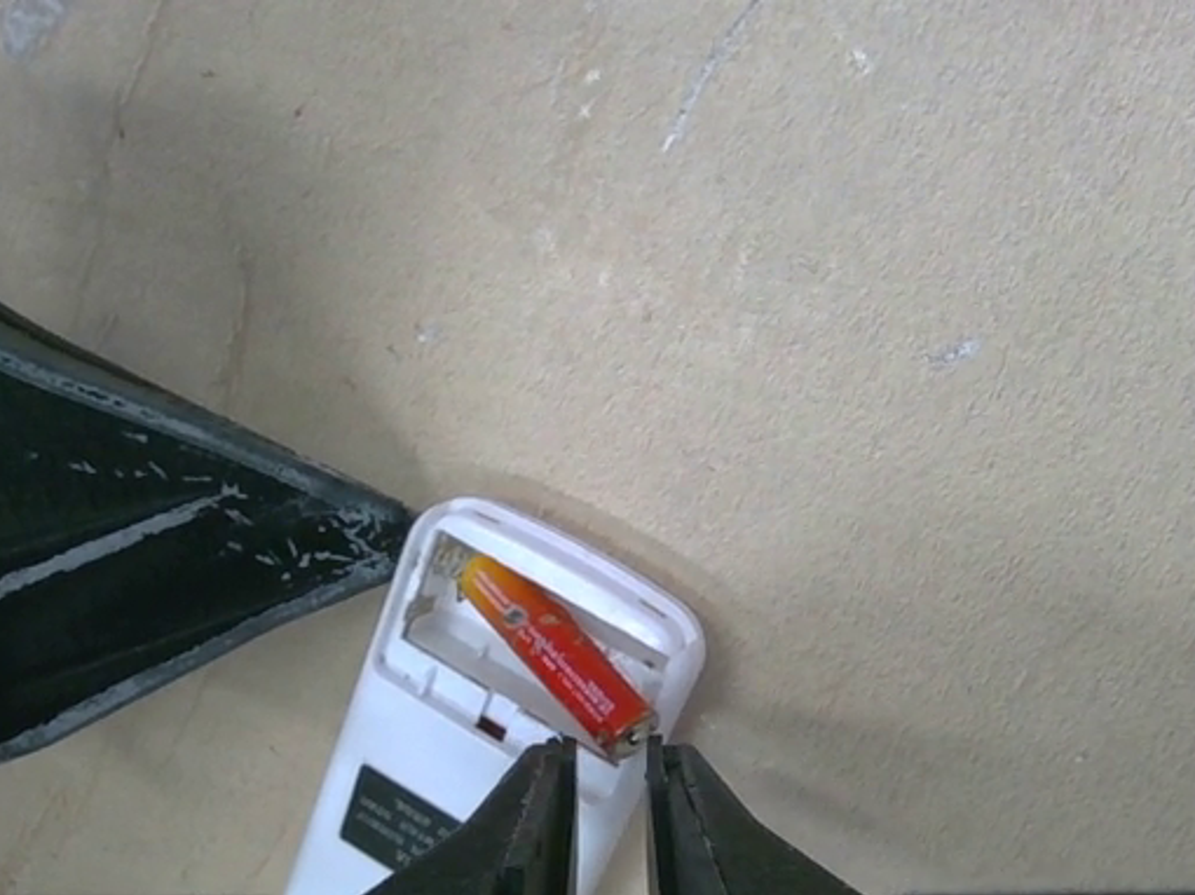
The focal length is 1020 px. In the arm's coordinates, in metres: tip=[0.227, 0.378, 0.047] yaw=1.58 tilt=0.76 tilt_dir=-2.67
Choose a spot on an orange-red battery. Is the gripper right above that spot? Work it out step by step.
Orange-red battery: at (521, 610)
Spot straight below the gripper: (633, 741)
Offset right in the image ~ -0.022 m
Offset up in the image ~ 0.018 m
Image right, in the arm's axes = (cos(yaw), sin(yaw)) = (cos(1.58), sin(1.58)) = (-0.009, 1.000)
Image up, in the arm's axes = (-sin(yaw), cos(yaw)) = (-1.000, -0.009)
Move = offset right * image right + offset up * image up = -0.022 * (-0.009, 1.000) + 0.018 * (-1.000, -0.009) = (-0.018, -0.022) m
Goal = tip + move = (0.227, 0.378) + (-0.018, -0.022) = (0.209, 0.356) m
Distance to move = sqrt((-0.018)**2 + (-0.022)**2) = 0.028 m
Lined up (within 0.02 m)? 0.028 >= 0.02, so no
